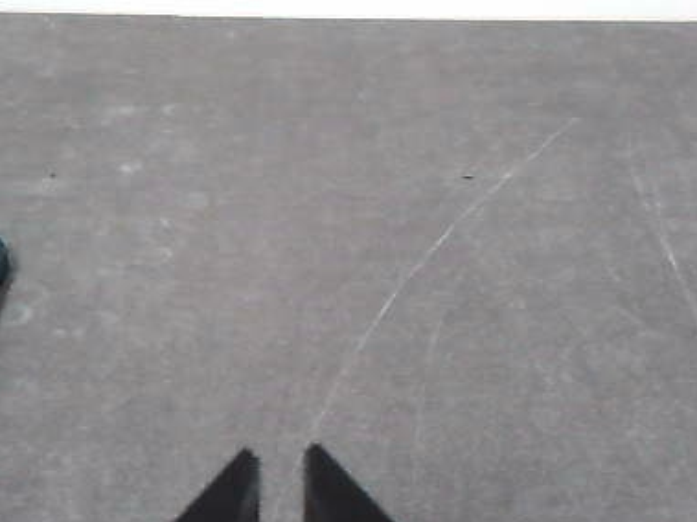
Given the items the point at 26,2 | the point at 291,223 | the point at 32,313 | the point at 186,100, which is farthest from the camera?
the point at 26,2

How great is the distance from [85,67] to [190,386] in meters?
0.352

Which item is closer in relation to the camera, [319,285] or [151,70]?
[319,285]

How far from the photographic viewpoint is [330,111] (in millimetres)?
540

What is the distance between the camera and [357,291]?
369 millimetres

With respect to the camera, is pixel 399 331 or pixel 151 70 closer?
pixel 399 331

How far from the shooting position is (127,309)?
0.344 meters

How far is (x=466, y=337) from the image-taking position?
0.346 meters

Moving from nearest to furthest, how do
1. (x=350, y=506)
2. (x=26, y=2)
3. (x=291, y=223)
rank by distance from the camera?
(x=350, y=506) < (x=291, y=223) < (x=26, y=2)

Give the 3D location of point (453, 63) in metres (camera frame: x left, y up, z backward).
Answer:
(-0.077, 0.147, -0.630)

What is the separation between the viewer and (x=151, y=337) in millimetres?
330

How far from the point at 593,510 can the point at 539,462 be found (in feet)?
0.077

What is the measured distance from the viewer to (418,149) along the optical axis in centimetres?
49.8

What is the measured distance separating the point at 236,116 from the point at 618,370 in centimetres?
28.9

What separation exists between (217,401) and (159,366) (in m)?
0.031

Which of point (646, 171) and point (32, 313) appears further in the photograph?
point (646, 171)

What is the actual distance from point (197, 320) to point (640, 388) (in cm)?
17.6

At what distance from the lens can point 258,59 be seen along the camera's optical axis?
614 millimetres

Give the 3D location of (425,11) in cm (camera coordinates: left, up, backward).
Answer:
(-6.4, 20.9, -71.0)

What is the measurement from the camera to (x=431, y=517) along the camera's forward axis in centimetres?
26.5

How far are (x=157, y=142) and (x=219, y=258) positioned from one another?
5.21 inches

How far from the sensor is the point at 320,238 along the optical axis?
405 millimetres

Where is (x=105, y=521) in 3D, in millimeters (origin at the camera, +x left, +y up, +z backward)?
(75, -81, -252)
